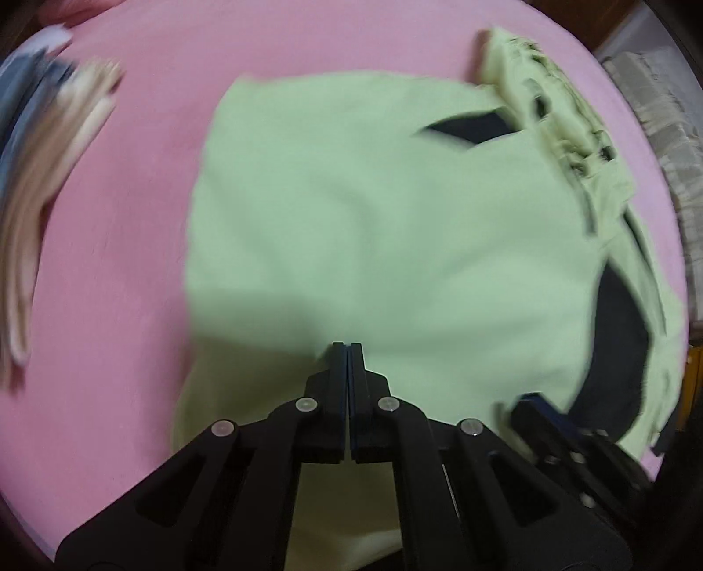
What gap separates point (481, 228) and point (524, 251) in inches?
1.70

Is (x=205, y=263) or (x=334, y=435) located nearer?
(x=334, y=435)

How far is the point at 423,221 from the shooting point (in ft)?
0.443

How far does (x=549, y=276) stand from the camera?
0.169 meters

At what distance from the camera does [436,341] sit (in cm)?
14.9

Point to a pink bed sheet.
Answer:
(132, 242)

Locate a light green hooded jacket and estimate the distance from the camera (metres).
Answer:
[374,211], 0.131 metres

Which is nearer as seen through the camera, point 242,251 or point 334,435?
point 334,435

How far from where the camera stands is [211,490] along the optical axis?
0.144 ft

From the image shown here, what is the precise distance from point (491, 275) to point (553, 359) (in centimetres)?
8.9

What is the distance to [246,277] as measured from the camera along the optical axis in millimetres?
122

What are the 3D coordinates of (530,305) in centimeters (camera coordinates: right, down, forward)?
(12.9, 1.4, 16.0)

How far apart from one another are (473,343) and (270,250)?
127mm

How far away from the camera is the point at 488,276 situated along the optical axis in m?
0.157

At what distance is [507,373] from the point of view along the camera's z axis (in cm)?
15.0

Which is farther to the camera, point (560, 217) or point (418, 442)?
point (560, 217)

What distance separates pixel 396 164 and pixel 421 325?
0.303 ft

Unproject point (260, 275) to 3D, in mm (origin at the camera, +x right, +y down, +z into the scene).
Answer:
(-41, -5, 122)

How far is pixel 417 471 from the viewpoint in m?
0.053
